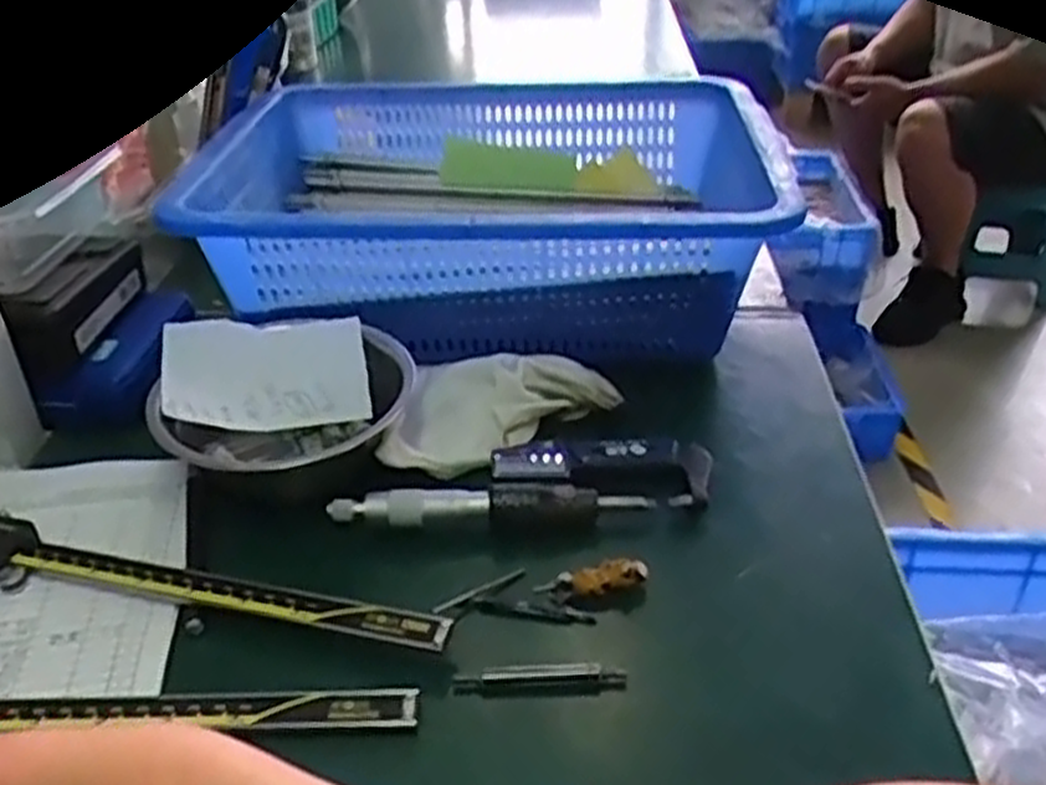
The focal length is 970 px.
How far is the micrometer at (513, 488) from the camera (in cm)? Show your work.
Edge pixels: (327, 504), (709, 495)
Physical size ≈ 18.9 cm
Size in the image = √((709 - 327)² + (504 - 495)²) = 382 px
Depth = focal length × physical size / size in the image = 970 × 18.9 / 382 = 48.0 cm
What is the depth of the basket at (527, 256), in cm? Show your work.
Edge pixels: (153, 218), (804, 218)
Physical size ≈ 41.9 cm
Size in the image = 804 - 153 = 651 px
Depth = focal length × physical size / size in the image = 970 × 41.9 / 651 = 62.4 cm
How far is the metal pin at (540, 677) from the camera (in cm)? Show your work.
Edge pixels: (452, 677), (627, 674)
Physical size ≈ 7.1 cm
Size in the image = √((627 - 452)² + (677 - 674)²) = 175 px
Depth = focal length × physical size / size in the image = 970 × 7.1 / 175 = 39.4 cm
